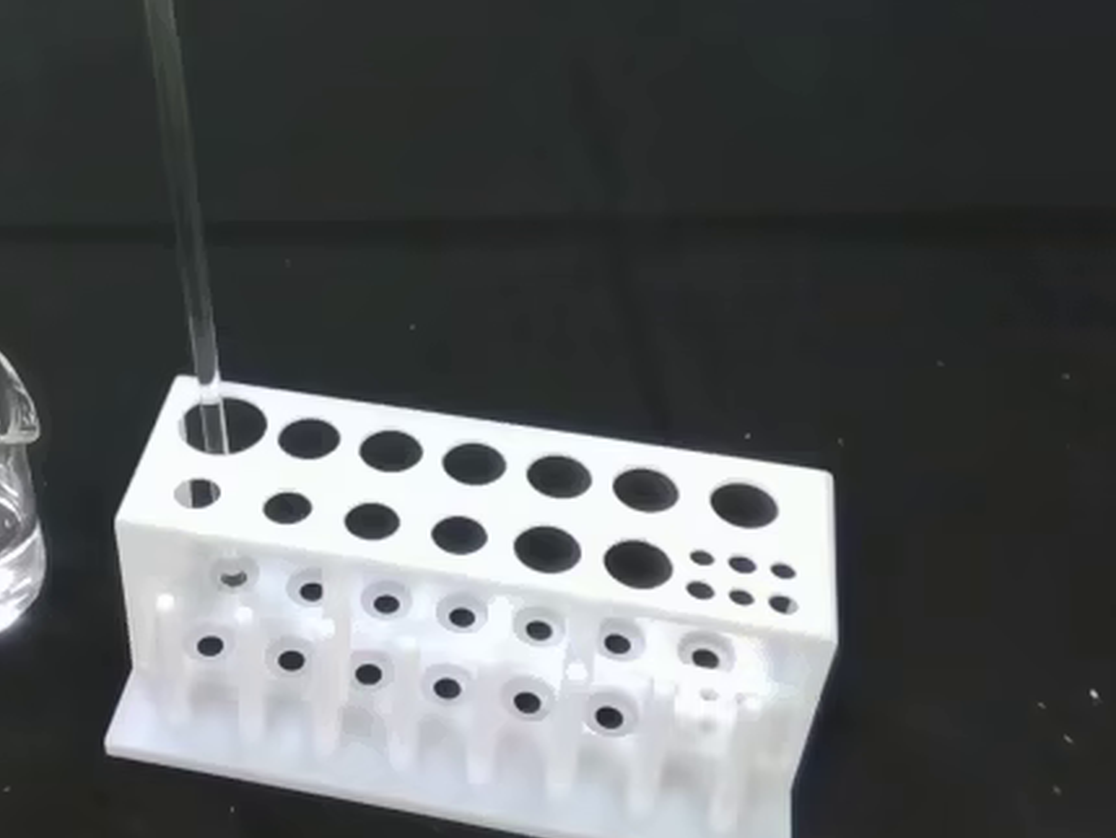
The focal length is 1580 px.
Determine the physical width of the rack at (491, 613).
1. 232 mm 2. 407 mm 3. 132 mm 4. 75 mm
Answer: 3
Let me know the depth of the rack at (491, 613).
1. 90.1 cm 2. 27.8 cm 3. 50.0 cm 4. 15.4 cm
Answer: 3
